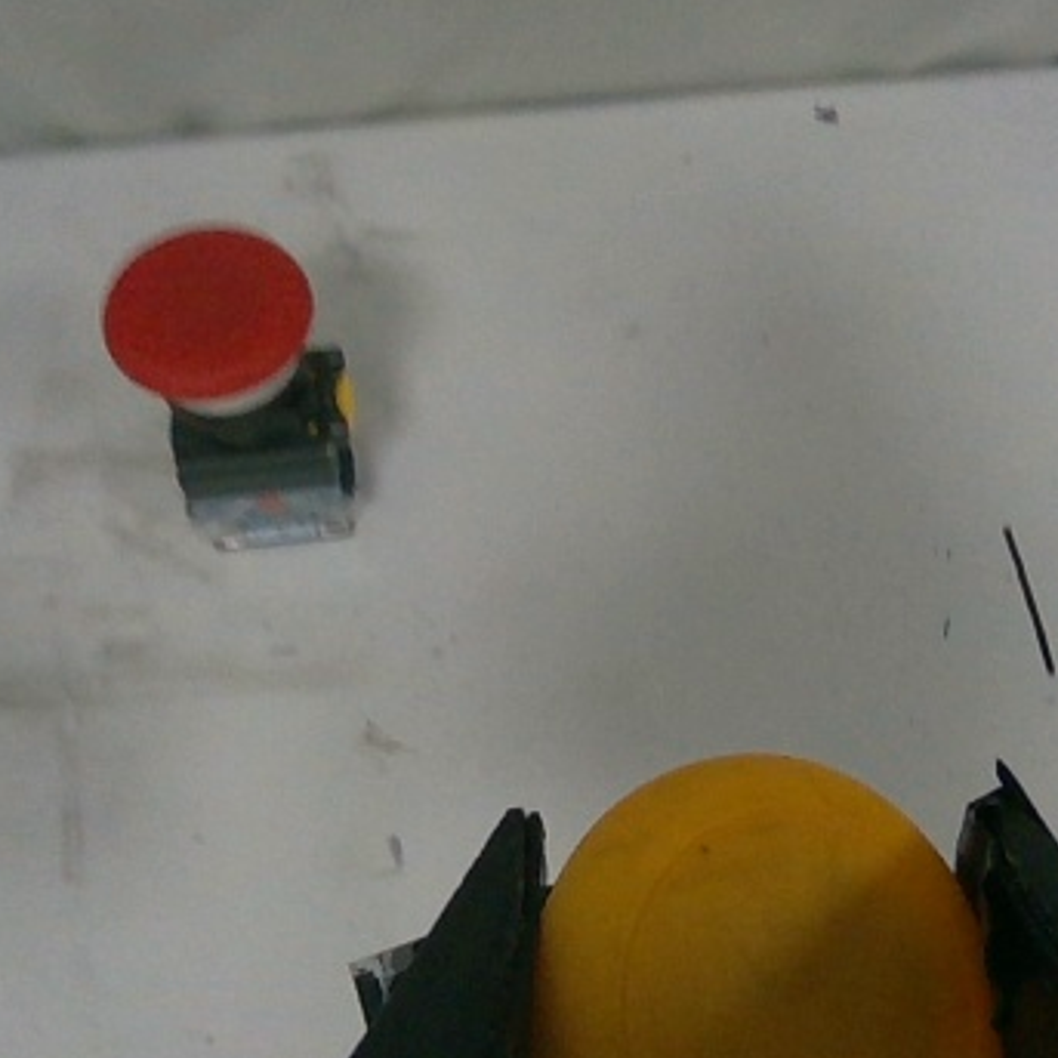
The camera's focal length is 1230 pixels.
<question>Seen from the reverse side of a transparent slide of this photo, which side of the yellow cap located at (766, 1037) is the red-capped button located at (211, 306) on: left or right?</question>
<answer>right</answer>
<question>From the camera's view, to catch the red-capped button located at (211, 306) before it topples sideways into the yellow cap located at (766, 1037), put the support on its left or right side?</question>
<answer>right</answer>
